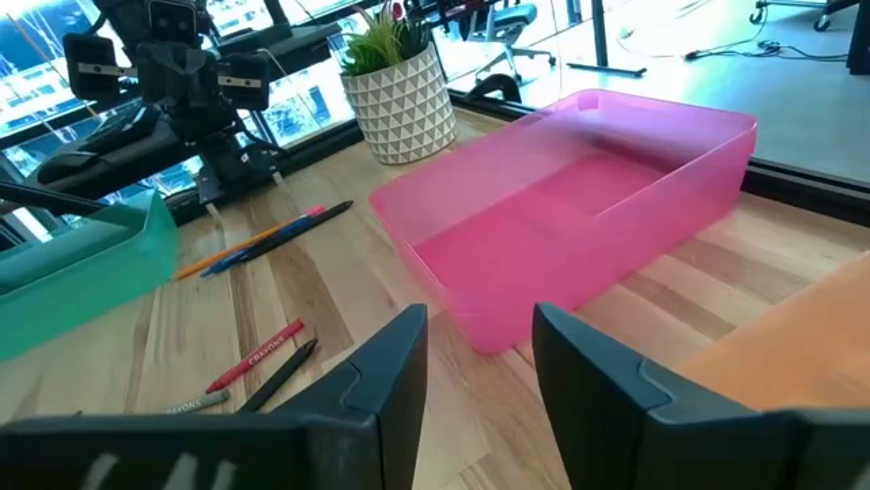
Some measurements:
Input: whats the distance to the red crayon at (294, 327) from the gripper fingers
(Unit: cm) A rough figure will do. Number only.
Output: 31
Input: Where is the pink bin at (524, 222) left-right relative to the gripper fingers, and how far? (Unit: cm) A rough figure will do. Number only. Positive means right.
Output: 6
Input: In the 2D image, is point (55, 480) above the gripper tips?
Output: no
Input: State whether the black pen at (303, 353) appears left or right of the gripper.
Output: left
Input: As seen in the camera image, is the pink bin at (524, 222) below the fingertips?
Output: no
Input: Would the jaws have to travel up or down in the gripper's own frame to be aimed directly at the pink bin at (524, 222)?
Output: down
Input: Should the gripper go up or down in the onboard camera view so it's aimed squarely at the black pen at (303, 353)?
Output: down
